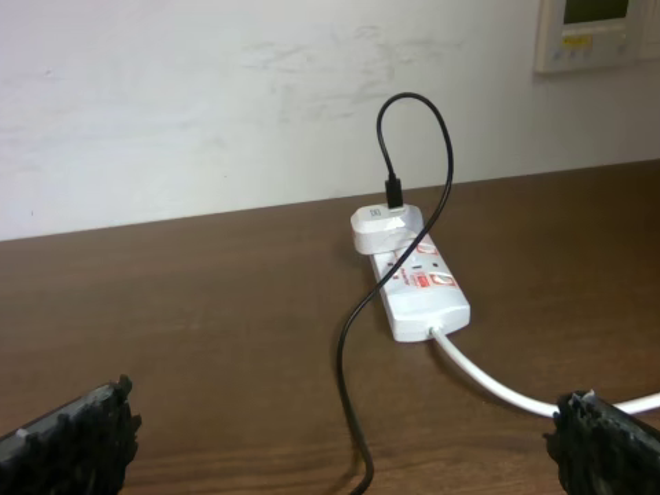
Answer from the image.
From the lens, point (283, 84) is about 54.9 centimetres away.
The depth at point (618, 332) is 33.8 centimetres.
Measured from the camera, point (352, 209) is 58.2 centimetres away.
The distance of point (413, 244) from point (609, 206) is about 28.1 centimetres.
Of point (609, 206) and point (413, 244), nearest the camera position is point (413, 244).
